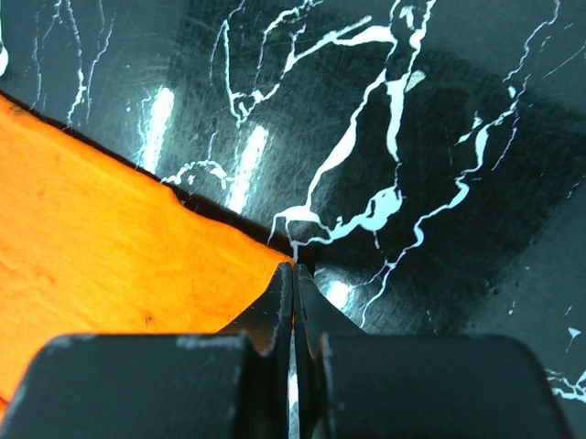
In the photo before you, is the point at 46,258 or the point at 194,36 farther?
the point at 46,258

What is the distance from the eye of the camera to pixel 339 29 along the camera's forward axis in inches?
5.18

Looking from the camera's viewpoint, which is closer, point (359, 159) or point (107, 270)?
point (359, 159)

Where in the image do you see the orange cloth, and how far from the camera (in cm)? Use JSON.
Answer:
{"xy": [102, 248], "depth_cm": 19.8}

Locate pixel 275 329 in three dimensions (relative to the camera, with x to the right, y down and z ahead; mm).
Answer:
(-5, 24, 80)

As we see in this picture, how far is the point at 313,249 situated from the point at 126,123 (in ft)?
0.359

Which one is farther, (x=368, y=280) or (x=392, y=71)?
(x=368, y=280)

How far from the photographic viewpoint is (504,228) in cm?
13.2

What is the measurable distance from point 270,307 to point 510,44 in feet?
0.373

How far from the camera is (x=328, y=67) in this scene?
13.6cm

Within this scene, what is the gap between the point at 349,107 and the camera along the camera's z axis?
5.43 inches

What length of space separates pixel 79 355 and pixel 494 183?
135 millimetres

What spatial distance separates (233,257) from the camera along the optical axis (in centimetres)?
17.1

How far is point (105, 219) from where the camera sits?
0.191 meters

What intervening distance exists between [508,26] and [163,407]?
141 millimetres

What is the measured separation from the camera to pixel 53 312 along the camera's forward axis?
227mm

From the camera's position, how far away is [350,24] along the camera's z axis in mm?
130

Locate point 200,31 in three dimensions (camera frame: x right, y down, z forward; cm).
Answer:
(-4.0, -8.0, 14.9)
